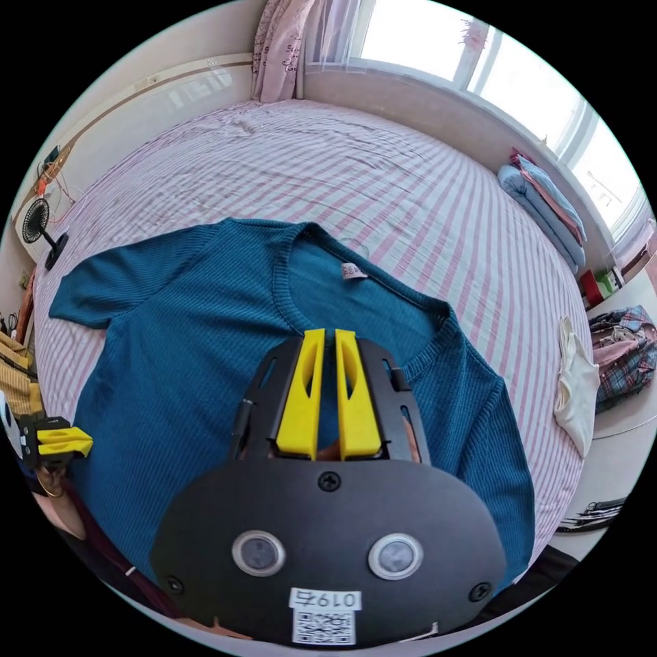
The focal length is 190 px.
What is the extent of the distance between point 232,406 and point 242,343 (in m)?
0.093

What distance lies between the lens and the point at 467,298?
360 mm

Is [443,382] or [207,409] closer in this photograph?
[207,409]

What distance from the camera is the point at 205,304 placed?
278 millimetres

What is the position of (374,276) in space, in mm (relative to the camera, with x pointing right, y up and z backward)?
(77, 103, -331)

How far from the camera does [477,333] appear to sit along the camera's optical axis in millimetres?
335

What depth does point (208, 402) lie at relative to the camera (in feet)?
0.753

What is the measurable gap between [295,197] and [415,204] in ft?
1.087

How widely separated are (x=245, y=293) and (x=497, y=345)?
51.9 centimetres

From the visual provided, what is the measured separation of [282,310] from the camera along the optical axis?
0.957ft

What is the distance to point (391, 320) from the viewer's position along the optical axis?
0.311 m

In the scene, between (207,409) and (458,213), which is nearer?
(207,409)

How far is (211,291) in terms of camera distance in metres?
0.287

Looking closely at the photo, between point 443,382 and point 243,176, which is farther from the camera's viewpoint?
point 243,176

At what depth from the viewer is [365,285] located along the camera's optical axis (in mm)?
326

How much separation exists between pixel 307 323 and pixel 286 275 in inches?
3.82

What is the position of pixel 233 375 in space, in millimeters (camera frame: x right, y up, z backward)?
(-140, -58, -248)

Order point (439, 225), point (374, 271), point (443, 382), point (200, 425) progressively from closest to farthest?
point (200, 425) → point (443, 382) → point (374, 271) → point (439, 225)

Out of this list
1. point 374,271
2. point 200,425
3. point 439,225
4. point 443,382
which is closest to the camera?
point 200,425

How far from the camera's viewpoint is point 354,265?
31.4 cm

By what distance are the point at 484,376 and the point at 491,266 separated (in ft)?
1.128

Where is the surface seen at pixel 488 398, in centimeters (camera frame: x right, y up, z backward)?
(28.7, -11.8, -26.9)

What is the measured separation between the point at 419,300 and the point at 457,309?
4.03 inches
